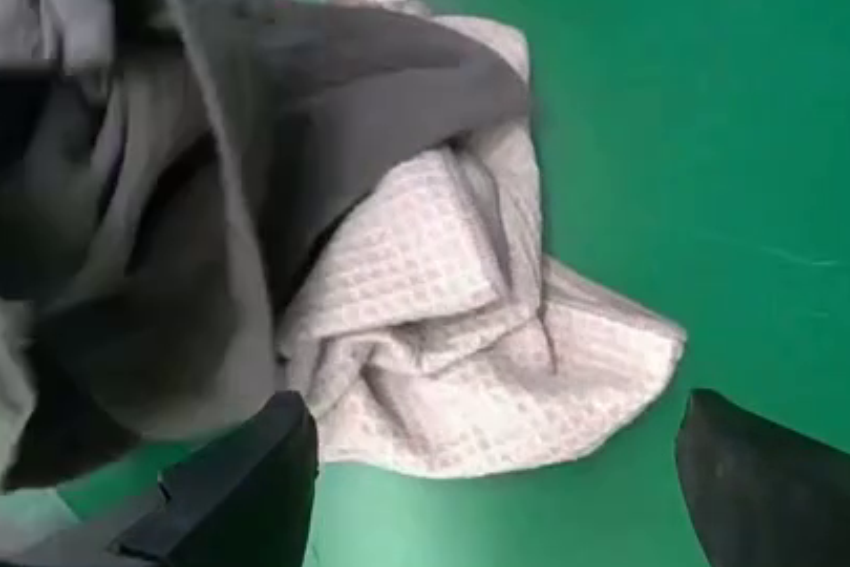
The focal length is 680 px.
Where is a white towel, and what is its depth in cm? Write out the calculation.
Position in the image: (475, 366)
Edge pixels: (360, 203), (552, 463)
Size in pixels = √((552 - 360)² + (463 - 203)²) = 323 px
Actual size ≈ 13.1 cm
Depth = focal length · actual size / size in pixels = 680 · 13.1 / 323 = 27.6 cm
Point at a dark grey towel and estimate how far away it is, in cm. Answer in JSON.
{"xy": [265, 114], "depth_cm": 26.2}
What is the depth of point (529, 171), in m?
0.313
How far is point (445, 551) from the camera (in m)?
0.293
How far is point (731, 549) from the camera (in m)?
0.089
